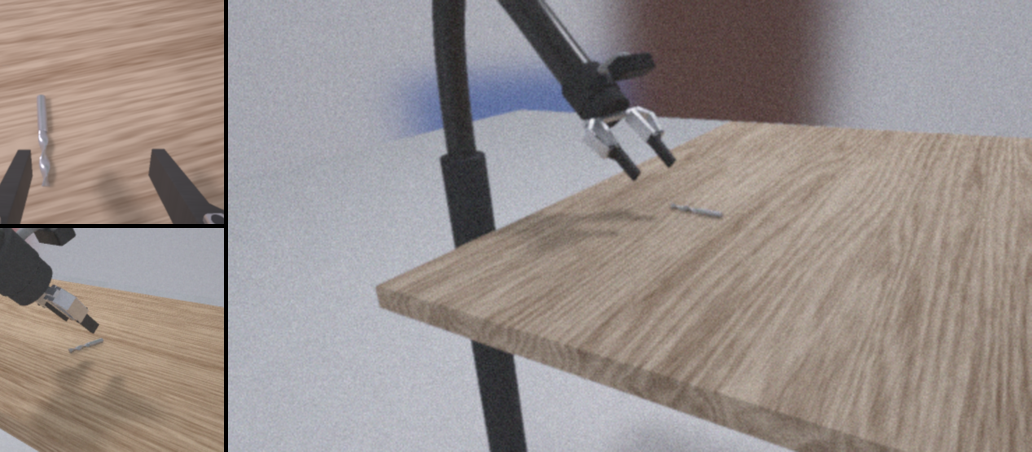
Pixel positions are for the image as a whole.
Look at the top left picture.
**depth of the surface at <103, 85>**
9.1 in

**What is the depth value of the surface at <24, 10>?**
10.7 in

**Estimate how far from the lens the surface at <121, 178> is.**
7.5 in

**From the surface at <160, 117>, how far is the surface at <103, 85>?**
2.5 in

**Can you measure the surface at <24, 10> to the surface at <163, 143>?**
9.1 in

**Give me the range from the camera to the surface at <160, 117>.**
8.7 in

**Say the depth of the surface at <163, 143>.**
8.3 in

